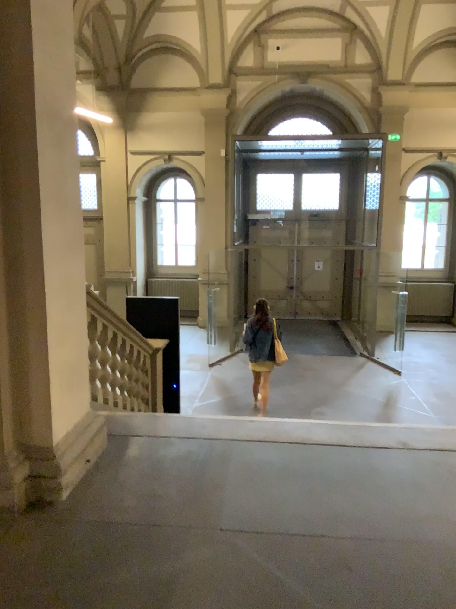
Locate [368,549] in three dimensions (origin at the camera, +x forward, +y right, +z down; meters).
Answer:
(2.30, 0.64, 1.14)

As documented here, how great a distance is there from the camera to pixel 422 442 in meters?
3.35

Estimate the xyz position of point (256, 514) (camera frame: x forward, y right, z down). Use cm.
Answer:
(256, 14, 108)

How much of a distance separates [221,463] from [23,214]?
1842mm

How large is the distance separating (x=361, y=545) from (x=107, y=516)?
125 centimetres

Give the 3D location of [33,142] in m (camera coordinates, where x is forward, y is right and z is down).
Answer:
(2.54, -0.99, -0.81)

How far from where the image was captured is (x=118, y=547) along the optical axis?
2291mm

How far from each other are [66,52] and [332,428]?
288cm

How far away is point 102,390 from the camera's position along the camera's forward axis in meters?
4.65

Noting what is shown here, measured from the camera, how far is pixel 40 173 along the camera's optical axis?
2588mm

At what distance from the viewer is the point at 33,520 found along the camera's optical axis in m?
2.50

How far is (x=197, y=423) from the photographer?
3703 millimetres

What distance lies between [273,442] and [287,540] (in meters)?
1.05

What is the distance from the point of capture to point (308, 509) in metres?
2.61

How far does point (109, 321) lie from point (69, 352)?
1582 mm

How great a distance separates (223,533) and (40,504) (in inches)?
39.3

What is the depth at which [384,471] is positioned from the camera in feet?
9.90

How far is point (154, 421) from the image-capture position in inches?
147
